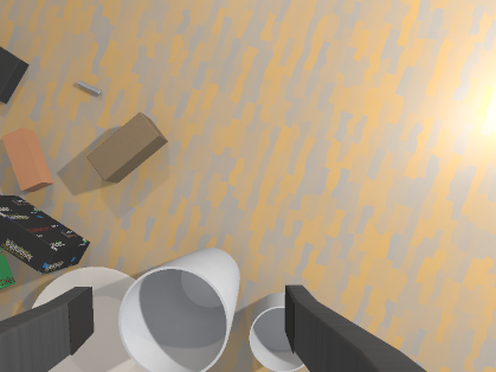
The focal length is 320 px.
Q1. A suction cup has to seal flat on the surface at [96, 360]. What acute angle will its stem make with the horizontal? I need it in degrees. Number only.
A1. 90

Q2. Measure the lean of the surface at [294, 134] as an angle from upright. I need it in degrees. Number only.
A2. 90

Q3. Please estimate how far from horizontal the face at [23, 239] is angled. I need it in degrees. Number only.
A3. 0

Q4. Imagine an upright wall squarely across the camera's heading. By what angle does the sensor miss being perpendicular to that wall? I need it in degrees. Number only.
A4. 5

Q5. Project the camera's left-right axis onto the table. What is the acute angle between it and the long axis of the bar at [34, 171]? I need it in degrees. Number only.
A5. 69

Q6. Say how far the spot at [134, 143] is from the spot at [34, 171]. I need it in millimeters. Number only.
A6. 128

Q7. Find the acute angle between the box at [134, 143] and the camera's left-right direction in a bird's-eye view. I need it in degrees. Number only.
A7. 38

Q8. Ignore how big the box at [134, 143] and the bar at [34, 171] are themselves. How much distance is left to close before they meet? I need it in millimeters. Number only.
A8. 66

